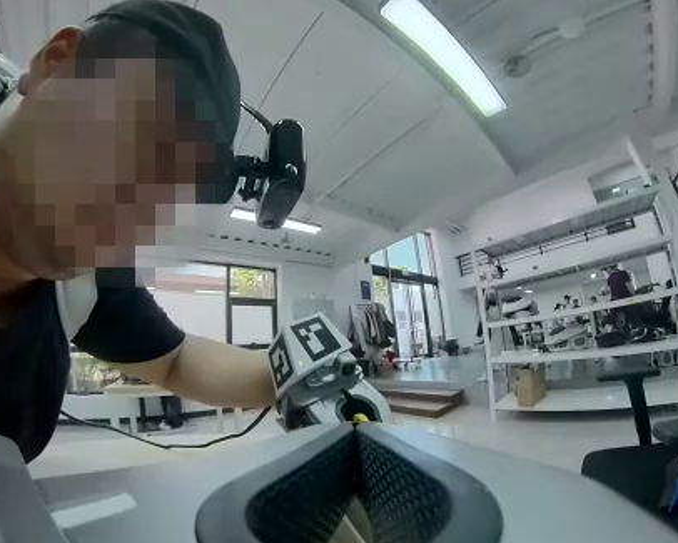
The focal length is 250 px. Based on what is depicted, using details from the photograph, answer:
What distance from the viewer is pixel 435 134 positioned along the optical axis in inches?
90.66

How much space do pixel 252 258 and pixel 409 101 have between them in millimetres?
3641

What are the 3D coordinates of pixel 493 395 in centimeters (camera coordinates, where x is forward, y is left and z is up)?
(205.8, -153.9, -120.9)

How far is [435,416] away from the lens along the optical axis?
2.469 metres

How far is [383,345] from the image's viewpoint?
5.247 metres

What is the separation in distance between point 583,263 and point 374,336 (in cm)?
407.6

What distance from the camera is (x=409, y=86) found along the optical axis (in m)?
1.792

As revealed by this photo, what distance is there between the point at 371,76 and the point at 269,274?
12.904 feet

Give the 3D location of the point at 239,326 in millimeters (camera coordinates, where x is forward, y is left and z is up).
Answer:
(4378, 1822, -975)

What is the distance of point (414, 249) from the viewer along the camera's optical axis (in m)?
6.014

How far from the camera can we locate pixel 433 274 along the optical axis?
5977 millimetres

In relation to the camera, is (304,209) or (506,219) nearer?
(304,209)

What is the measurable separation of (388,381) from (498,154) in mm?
3511

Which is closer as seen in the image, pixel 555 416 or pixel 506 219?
pixel 555 416

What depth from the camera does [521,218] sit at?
20.681 ft

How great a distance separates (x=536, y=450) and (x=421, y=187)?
3115mm

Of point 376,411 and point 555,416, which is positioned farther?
point 555,416

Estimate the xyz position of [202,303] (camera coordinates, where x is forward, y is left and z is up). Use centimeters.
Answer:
(415.0, 240.0, -51.6)

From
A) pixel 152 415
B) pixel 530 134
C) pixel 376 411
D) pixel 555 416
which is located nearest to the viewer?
pixel 376 411

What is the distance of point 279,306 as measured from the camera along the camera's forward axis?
4.734 m

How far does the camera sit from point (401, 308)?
5627 mm

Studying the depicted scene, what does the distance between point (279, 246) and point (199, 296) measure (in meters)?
1.726

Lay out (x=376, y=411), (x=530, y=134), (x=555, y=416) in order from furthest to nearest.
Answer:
(x=530, y=134), (x=555, y=416), (x=376, y=411)
